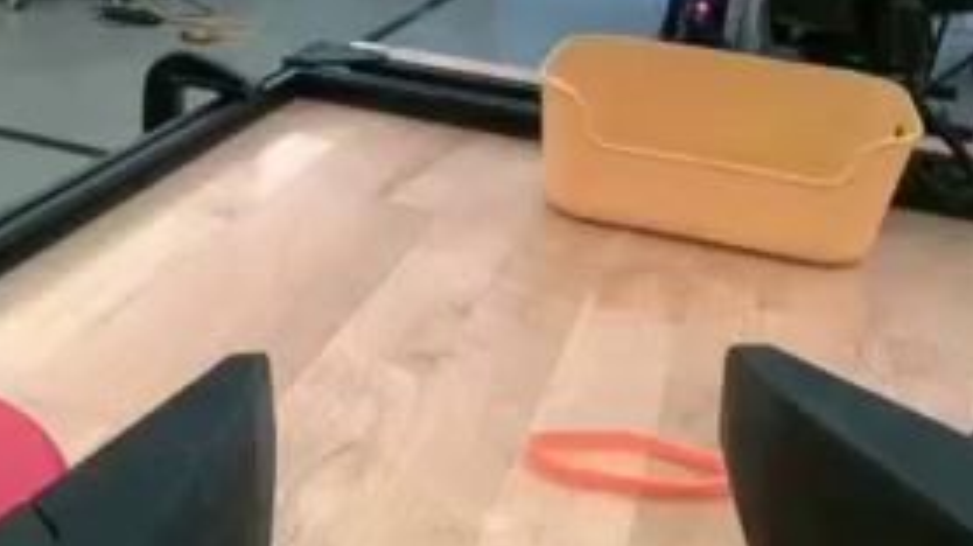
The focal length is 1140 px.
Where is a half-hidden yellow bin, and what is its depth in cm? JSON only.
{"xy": [740, 173], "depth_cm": 59.0}
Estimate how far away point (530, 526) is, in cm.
38.2
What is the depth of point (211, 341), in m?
0.48
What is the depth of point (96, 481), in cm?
7.7
